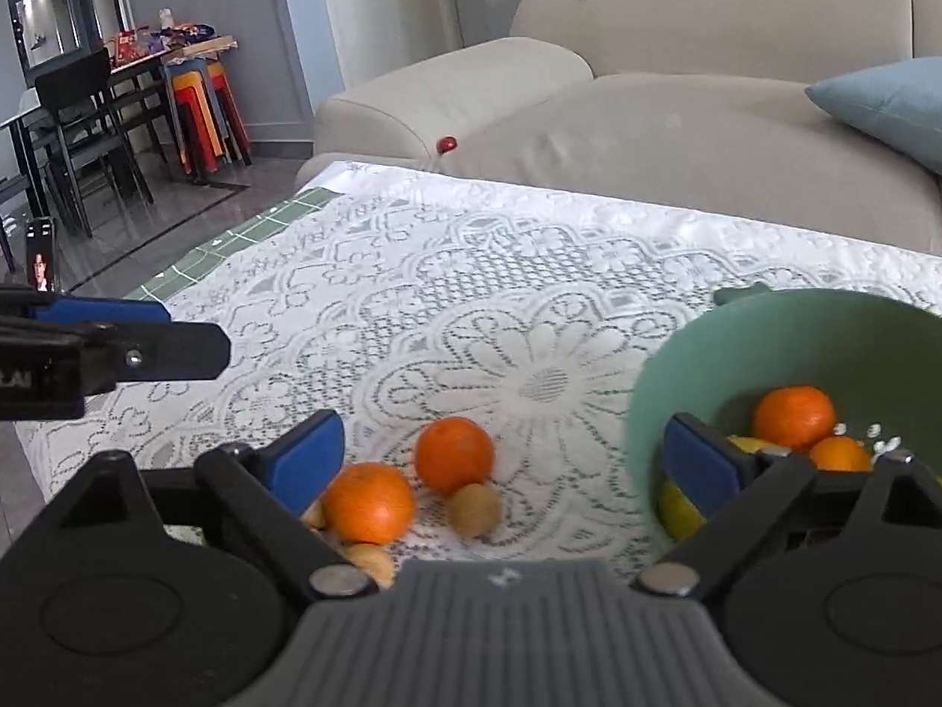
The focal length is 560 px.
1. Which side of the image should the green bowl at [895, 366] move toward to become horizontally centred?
left
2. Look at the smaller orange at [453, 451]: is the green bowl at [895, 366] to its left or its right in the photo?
right
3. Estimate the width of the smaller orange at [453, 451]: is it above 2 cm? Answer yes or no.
yes
